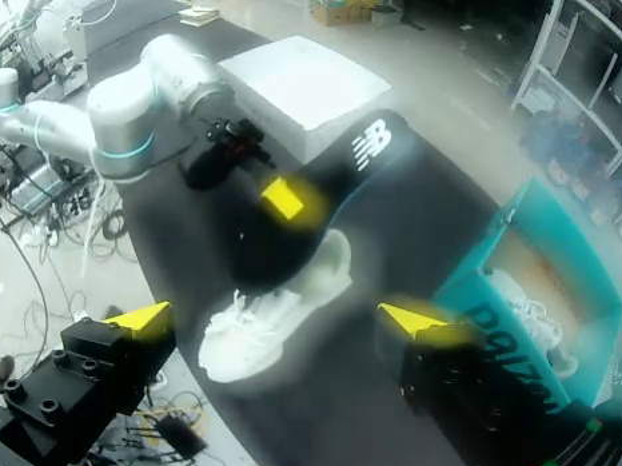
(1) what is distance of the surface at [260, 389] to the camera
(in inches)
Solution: 15.5
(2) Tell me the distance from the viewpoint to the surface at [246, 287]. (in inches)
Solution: 12.2
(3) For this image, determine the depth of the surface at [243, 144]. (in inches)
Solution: 11.7
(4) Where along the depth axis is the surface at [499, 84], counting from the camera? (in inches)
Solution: 88.5
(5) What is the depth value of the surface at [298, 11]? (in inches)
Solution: 108.9
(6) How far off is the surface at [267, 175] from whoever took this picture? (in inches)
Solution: 11.6
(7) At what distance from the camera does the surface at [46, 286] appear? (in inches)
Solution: 43.5
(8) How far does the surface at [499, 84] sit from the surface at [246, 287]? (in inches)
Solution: 130.9
